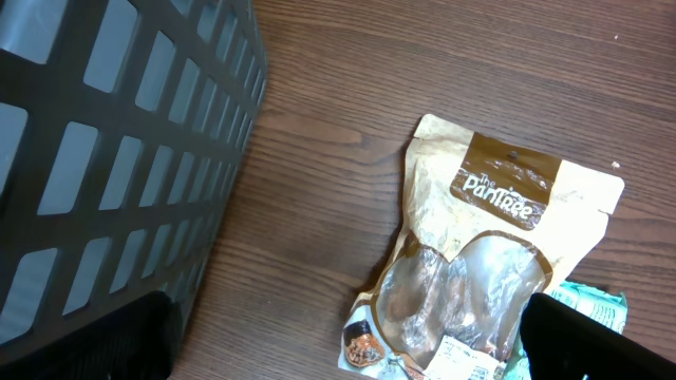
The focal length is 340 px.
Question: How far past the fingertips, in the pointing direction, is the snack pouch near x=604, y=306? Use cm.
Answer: Estimated 12.6 cm.

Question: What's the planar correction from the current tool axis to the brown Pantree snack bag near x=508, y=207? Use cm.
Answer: To center the brown Pantree snack bag near x=508, y=207 on the tool axis, the gripper moves 13.0 cm right and 5.4 cm down.

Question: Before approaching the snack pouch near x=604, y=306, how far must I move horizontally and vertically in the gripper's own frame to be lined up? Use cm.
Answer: To line the gripper up with the snack pouch near x=604, y=306 in its own frame, it should move 20.6 cm right and 12.4 cm down.

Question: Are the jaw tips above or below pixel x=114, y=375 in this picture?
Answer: The jaw tips appear above pixel x=114, y=375 in the picture.

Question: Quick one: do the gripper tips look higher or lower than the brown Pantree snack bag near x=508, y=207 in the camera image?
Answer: In the camera image, the gripper tips appear lower than the brown Pantree snack bag near x=508, y=207.

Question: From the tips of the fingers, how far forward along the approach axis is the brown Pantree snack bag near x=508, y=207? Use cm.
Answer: Still 15.9 cm.

